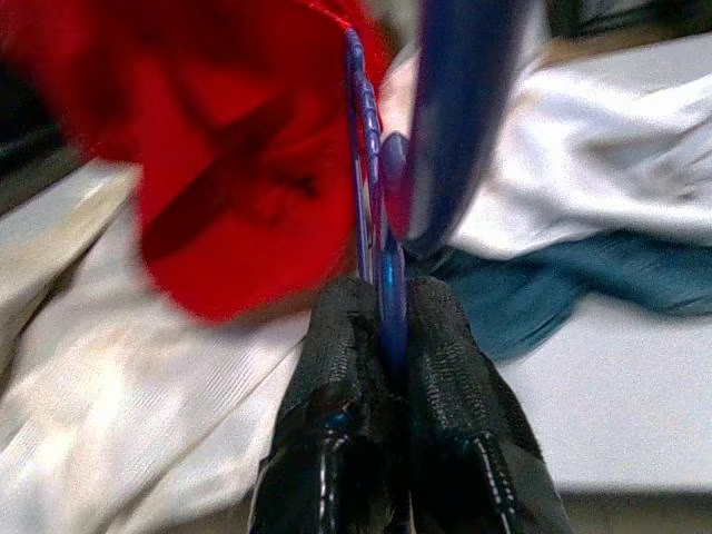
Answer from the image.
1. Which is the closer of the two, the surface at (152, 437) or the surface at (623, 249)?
the surface at (152, 437)
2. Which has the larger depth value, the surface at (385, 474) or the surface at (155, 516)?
the surface at (155, 516)
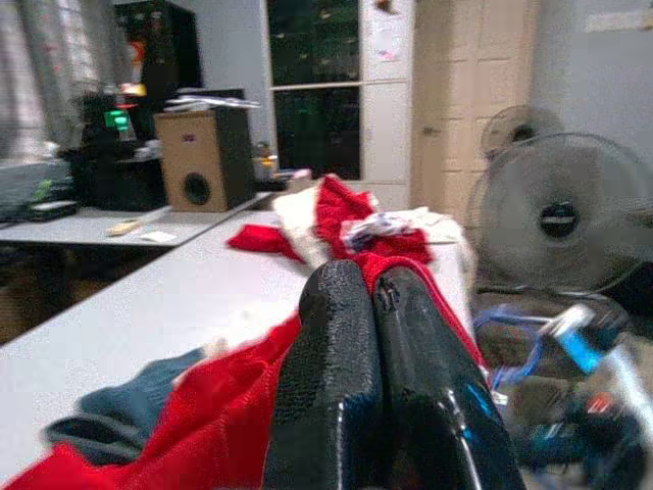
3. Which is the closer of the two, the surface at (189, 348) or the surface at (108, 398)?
the surface at (108, 398)
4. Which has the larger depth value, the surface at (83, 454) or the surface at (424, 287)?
the surface at (83, 454)
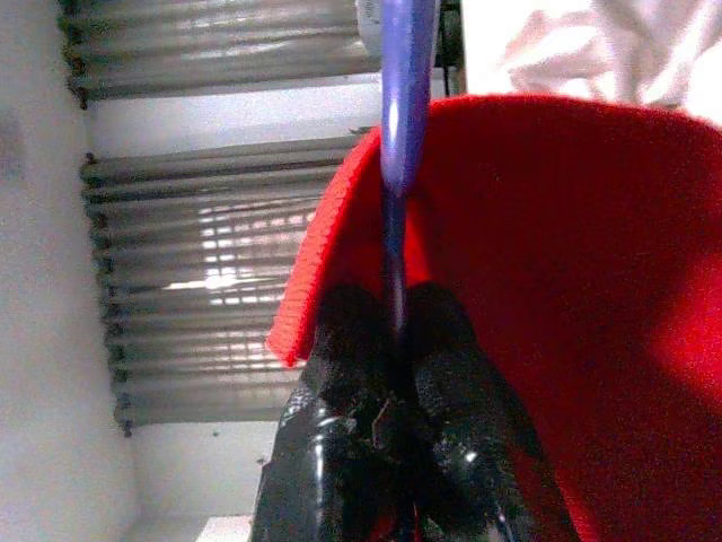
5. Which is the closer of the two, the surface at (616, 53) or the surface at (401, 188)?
the surface at (401, 188)
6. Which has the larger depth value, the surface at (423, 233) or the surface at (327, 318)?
the surface at (423, 233)
